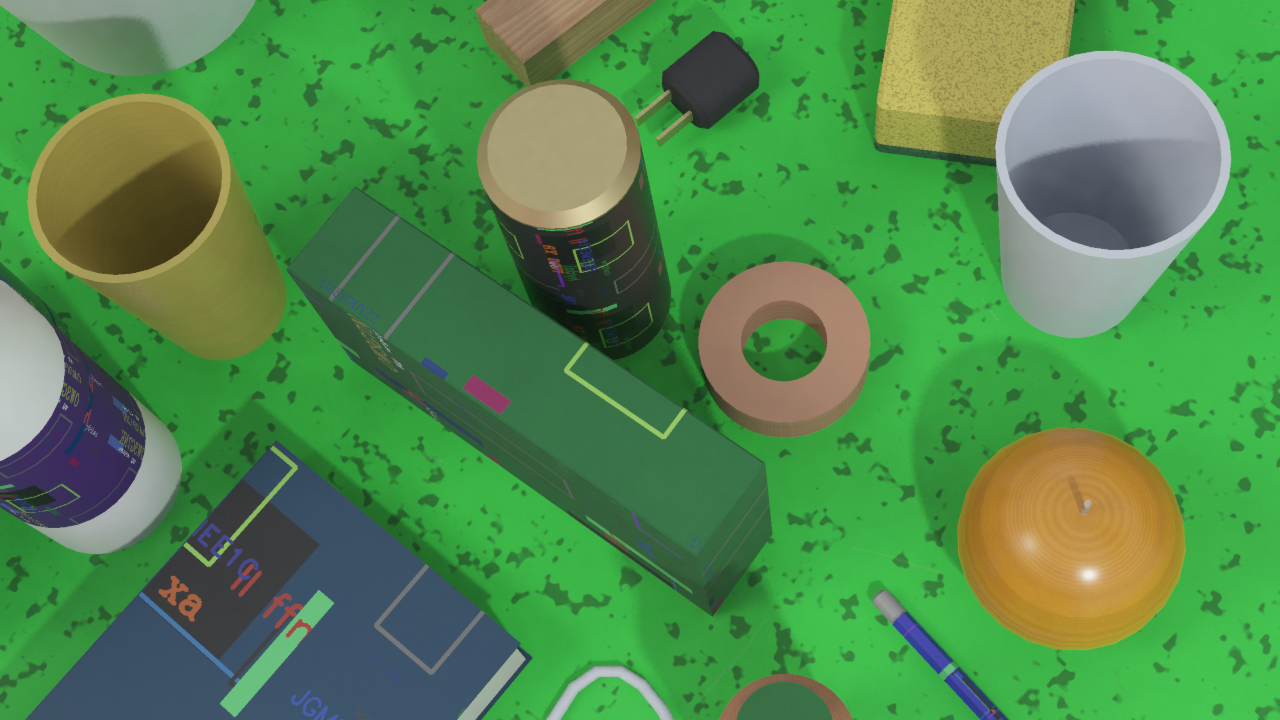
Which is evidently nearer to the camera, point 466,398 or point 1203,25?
point 466,398

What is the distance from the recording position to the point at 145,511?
0.67m

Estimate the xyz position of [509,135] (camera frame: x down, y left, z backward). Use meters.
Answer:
(-0.072, 0.042, -0.580)

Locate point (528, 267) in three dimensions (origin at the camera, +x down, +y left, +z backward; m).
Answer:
(-0.031, 0.038, -0.615)

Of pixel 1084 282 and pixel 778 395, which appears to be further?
pixel 778 395

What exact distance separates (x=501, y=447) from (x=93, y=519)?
150mm

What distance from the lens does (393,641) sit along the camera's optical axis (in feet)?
2.08

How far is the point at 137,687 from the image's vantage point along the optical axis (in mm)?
638

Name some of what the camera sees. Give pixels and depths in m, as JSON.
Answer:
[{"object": "can", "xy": [578, 212], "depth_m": 0.570}]

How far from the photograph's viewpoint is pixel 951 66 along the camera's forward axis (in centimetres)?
67.8

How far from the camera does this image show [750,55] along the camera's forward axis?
2.403ft

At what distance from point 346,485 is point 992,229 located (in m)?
0.27

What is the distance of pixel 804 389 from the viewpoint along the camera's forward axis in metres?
0.66

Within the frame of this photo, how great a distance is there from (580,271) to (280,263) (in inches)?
6.67

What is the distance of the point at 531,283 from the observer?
63.3 cm

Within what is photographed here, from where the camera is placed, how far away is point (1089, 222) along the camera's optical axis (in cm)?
69.0

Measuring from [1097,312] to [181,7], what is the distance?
370mm

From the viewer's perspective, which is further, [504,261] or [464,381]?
[504,261]
